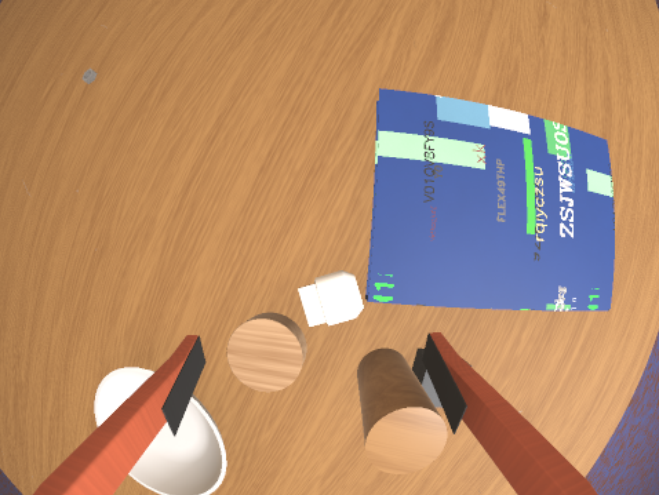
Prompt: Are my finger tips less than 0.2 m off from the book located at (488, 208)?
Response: yes

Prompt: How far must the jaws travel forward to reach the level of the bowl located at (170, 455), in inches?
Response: 0.7 in

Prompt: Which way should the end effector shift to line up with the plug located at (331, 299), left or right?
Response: right

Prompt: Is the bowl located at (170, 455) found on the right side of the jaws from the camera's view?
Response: no

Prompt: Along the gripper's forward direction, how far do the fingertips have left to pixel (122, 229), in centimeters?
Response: 9.1 cm

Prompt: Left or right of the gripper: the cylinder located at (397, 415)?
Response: right

